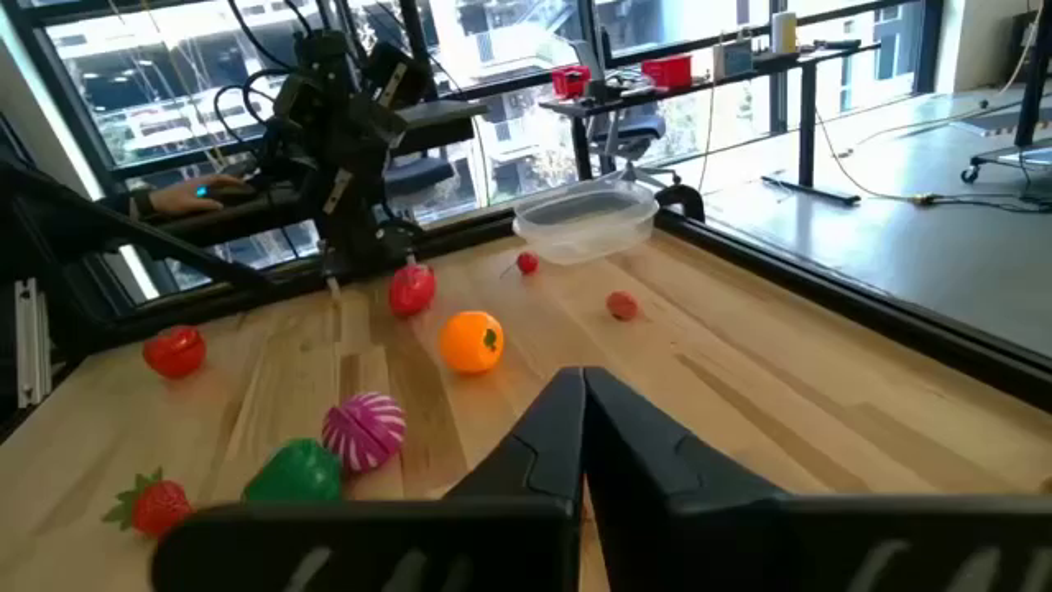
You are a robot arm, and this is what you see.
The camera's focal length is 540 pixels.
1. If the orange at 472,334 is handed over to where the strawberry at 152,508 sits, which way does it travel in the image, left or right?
Left
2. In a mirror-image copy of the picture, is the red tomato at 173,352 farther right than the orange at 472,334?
Yes
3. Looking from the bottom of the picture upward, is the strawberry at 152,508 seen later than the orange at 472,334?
No
